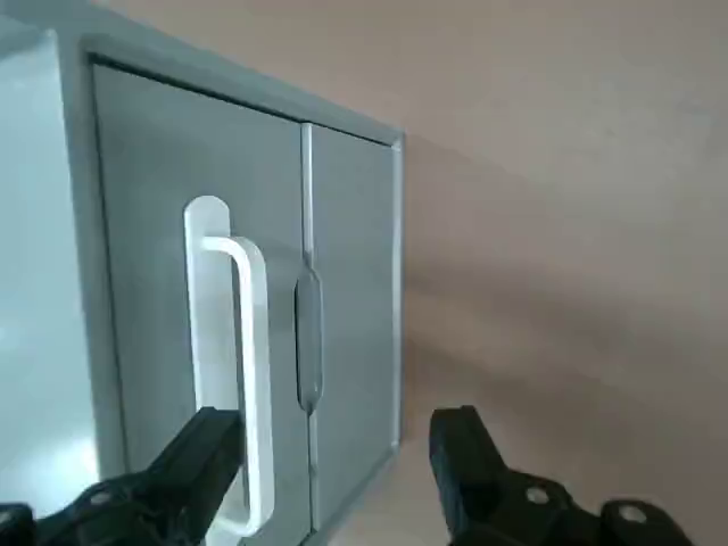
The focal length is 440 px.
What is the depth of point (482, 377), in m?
0.44
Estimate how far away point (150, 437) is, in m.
0.21
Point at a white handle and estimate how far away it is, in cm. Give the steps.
Position in the image: (208, 273)
Endpoints: (194, 367), (269, 364)
Size in pixels = sqrt((269 - 194)^2 + (367 - 364)^2) = 75 px
True size ≈ 3.9 cm
Depth = focal length * true size / size in pixels = 440 * 3.9 / 75 = 22.9 cm
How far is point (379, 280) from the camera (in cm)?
42.4
